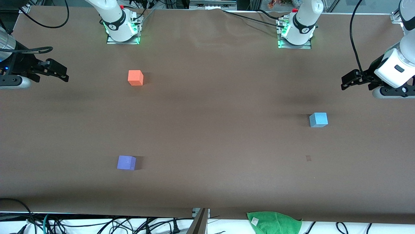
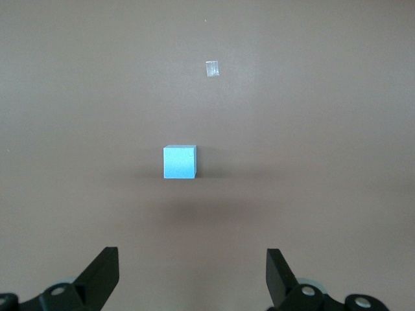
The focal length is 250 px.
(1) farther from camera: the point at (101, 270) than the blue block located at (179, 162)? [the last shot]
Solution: No
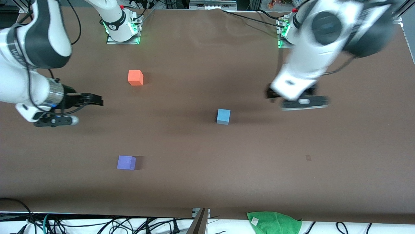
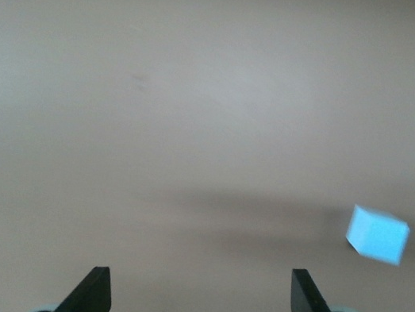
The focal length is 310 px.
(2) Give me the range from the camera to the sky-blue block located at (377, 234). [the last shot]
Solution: Looks like 44.4 cm.
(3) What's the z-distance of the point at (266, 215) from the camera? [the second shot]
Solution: 56.1 cm or so.
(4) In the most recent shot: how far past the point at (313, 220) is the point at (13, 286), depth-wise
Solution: Roughly 9.8 cm.
